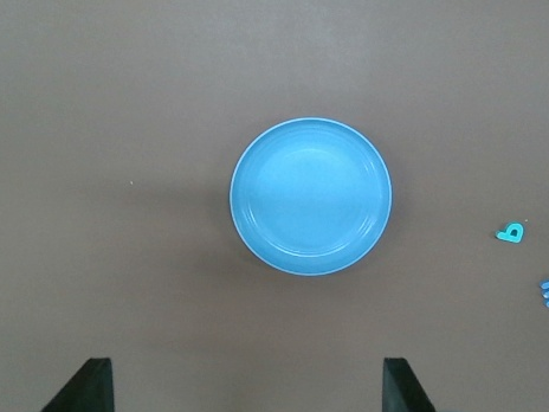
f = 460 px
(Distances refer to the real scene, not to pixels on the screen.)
Can you estimate how far point (247, 251) is from point (130, 143)?

About 20.0 centimeters apart.

Tell me if point (136, 141) is beyond 100 centimeters from the camera. Return a boolean.

False

Find the distance between point (440, 149) and the camera.

56.8 centimeters or so.

